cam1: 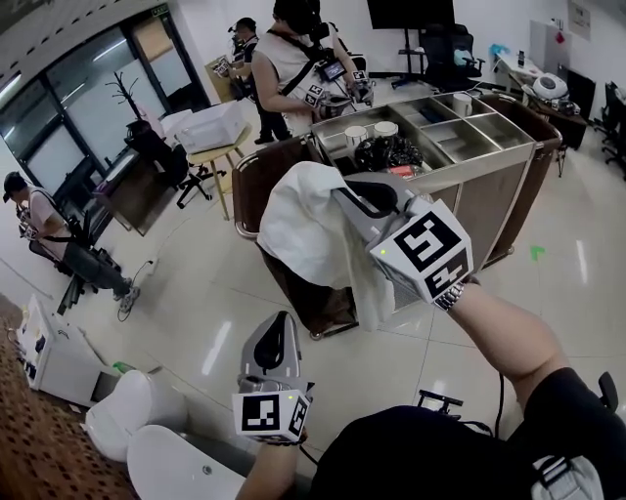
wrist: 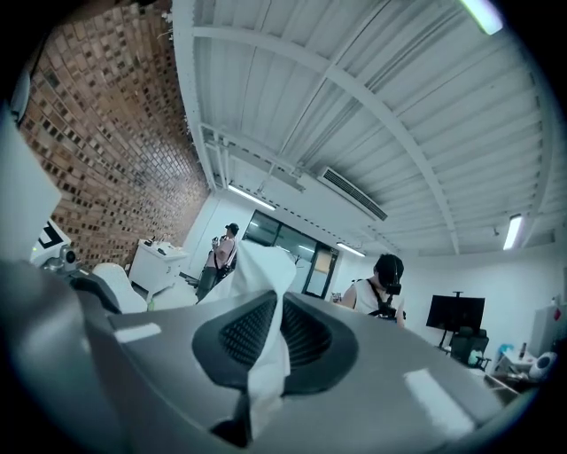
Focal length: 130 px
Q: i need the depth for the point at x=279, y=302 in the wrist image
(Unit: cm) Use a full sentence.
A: Looking through the camera, the point at x=279, y=302 in the wrist image is about 10.3 centimetres away.
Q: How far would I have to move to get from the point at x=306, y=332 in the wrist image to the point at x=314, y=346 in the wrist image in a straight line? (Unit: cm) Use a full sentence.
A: From the point at x=306, y=332 in the wrist image to the point at x=314, y=346 in the wrist image it is 1.2 centimetres.
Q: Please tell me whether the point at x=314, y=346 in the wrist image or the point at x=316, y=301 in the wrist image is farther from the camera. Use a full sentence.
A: Looking at the point at x=314, y=346 in the wrist image and the point at x=316, y=301 in the wrist image, the one further back is the point at x=316, y=301 in the wrist image.
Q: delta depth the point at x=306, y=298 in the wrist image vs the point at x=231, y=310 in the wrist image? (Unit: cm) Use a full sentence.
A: The camera's distance to the point at x=306, y=298 in the wrist image is greater than its distance to the point at x=231, y=310 in the wrist image by 2.8 centimetres.
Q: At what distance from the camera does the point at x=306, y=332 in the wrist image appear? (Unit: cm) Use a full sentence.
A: The distance from the camera to the point at x=306, y=332 in the wrist image is 7.5 centimetres.
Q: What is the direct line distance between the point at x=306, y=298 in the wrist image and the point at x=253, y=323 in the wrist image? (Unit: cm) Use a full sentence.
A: The distance separating the point at x=306, y=298 in the wrist image and the point at x=253, y=323 in the wrist image is roughly 4.4 centimetres.
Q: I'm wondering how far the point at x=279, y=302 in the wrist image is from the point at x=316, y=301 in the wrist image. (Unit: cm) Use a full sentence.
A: The point at x=279, y=302 in the wrist image lies at a distance from the point at x=316, y=301 in the wrist image of about 3.1 centimetres.
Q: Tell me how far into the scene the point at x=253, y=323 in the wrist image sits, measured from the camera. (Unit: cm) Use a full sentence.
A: The point at x=253, y=323 in the wrist image lies at roughly 7.7 centimetres from the camera.
